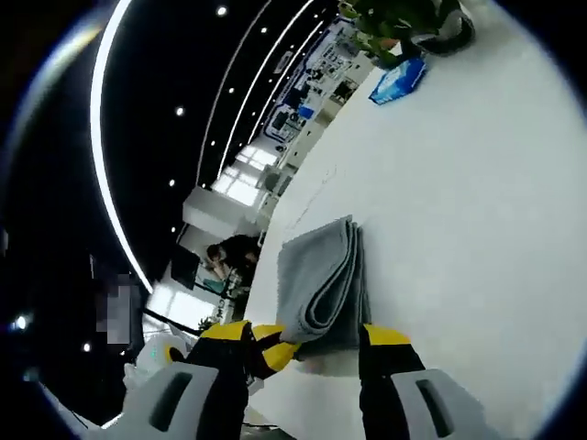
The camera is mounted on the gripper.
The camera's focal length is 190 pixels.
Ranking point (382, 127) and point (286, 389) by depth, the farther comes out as point (382, 127).
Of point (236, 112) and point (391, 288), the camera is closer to point (391, 288).
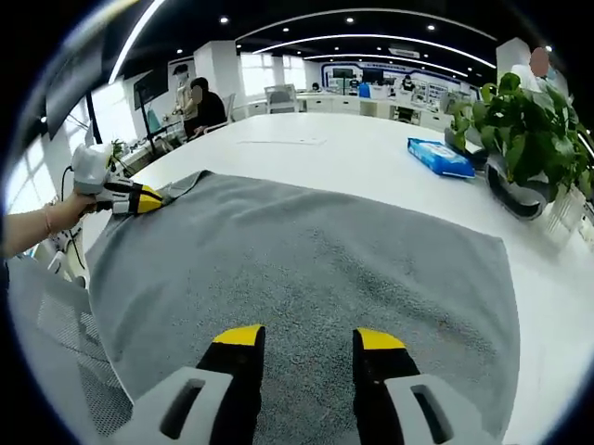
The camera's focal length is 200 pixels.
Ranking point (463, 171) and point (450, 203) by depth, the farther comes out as point (463, 171).
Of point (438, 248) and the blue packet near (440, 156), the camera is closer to point (438, 248).
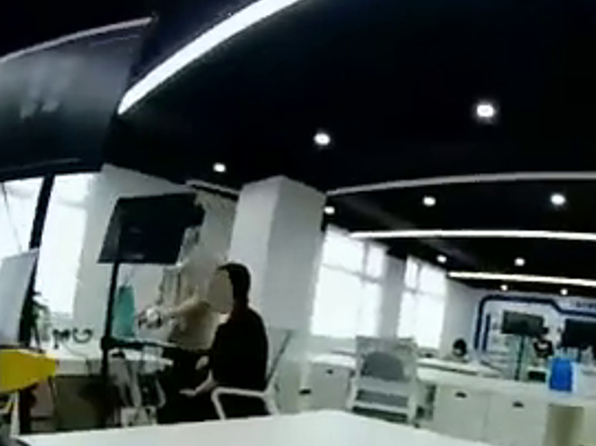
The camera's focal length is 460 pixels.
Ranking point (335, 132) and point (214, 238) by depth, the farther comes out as point (214, 238).
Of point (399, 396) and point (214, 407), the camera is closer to point (214, 407).
